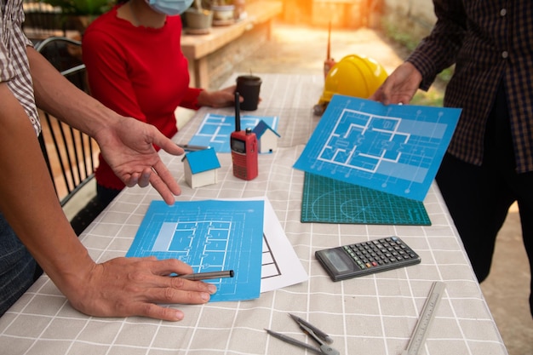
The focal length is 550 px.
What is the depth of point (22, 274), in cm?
93.6
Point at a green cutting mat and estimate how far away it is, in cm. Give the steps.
Pixel: (356, 205)
Opposite edges: (303, 197), (427, 215)
Span in pixels = sqrt((427 - 303)**2 + (215 - 197)**2) = 125 px
Actual span ~ 23.2 cm
Distance from the camera = focal length * actual span / span in pixels = 550 * 23.2 / 125 = 102.1 cm
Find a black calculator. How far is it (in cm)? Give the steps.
Pixel: (366, 258)
Opposite edges: (320, 263), (415, 253)
Span in pixels = sqrt((415 - 320)**2 + (263 - 253)**2) = 96 px
Actual span ~ 15.4 cm
Distance from the camera = focal length * actual span / span in pixels = 550 * 15.4 / 96 = 88.2 cm
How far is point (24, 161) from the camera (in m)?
0.74
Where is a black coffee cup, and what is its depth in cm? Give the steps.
Pixel: (249, 91)
Opposite edges: (248, 75), (249, 110)
Span in pixels = sqrt((249 - 248)**2 + (110 - 75)**2) = 35 px
Actual span ~ 9.3 cm
Distance from the camera = focal length * actual span / span in pixels = 550 * 9.3 / 35 = 146.1 cm
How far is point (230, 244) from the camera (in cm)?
91.6
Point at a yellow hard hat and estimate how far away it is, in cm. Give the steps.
Pixel: (352, 79)
Opposite edges: (315, 106), (382, 66)
Span in pixels = sqrt((382 - 315)**2 + (106 - 66)**2) = 78 px
Actual span ~ 19.7 cm
Distance from the camera = focal length * actual span / span in pixels = 550 * 19.7 / 78 = 138.9 cm
